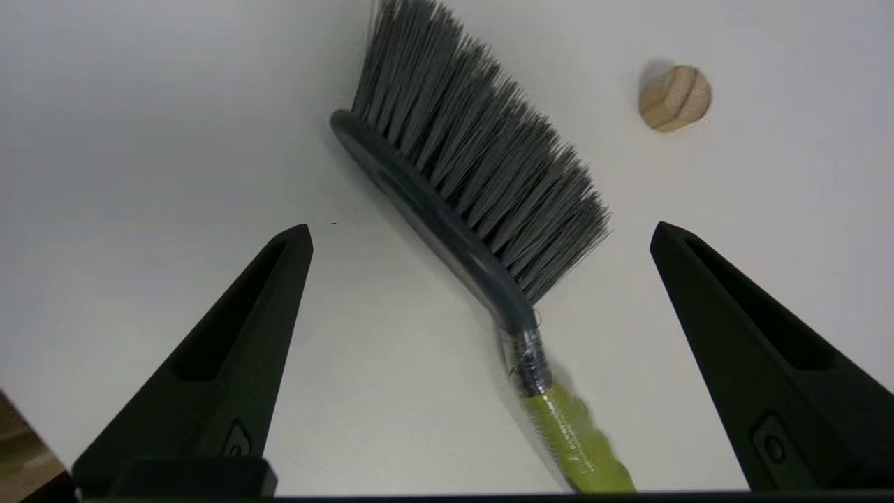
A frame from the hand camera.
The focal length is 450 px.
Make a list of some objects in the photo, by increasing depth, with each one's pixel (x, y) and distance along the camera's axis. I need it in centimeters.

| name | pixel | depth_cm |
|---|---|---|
| black brush | [434, 120] | 19.0 |
| wooden block | [680, 96] | 24.7 |

